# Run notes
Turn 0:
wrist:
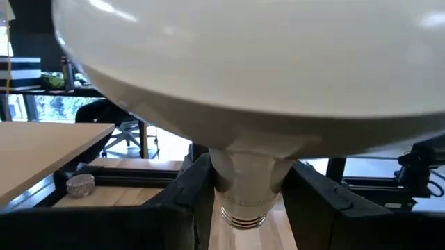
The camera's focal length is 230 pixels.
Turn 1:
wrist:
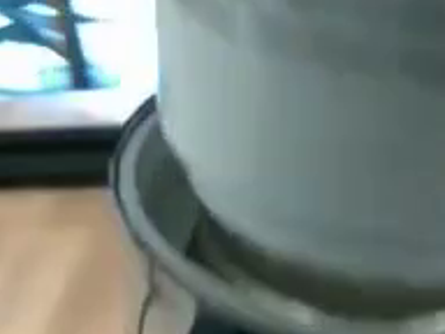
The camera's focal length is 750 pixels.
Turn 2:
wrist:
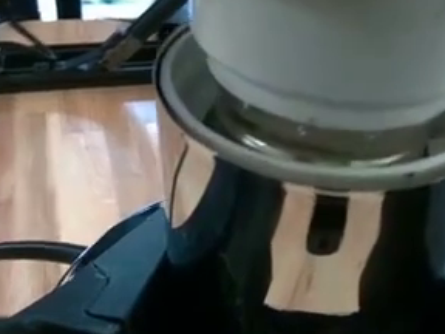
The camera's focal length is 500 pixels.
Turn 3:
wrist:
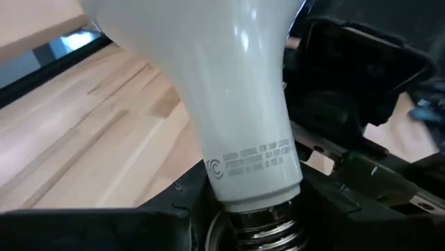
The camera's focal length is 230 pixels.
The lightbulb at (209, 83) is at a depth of 8.0 centimetres.
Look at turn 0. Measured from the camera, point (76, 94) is 187.1 centimetres away.
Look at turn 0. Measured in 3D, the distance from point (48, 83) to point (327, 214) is 251.5 centimetres.
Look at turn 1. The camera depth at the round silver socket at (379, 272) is 5.8 centimetres.
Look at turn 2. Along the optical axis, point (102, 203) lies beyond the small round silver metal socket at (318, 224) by 38.9 centimetres.
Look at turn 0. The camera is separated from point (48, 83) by 196.9 centimetres.
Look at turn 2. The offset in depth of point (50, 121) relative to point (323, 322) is 46.2 centimetres.
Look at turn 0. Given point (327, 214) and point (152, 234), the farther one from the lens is point (327, 214).
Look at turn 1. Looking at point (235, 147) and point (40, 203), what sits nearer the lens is point (235, 147).
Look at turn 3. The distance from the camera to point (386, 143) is 39.2 centimetres.
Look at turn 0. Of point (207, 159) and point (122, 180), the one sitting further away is point (122, 180).
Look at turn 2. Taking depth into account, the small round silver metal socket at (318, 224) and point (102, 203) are 40.7 centimetres apart.
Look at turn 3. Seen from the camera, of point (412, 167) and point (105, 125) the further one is point (105, 125).
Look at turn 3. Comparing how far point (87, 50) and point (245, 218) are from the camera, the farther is point (87, 50).
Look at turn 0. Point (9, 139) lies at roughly 76.1 centimetres from the camera.
